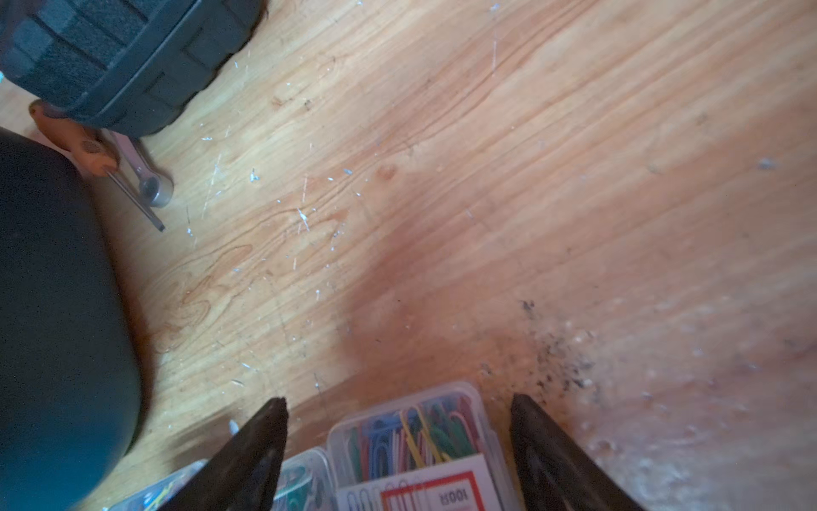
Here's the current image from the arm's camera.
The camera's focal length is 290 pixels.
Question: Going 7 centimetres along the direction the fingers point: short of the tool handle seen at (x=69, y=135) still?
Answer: yes

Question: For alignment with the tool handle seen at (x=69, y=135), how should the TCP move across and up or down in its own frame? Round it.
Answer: left 23 centimetres, then up 7 centimetres

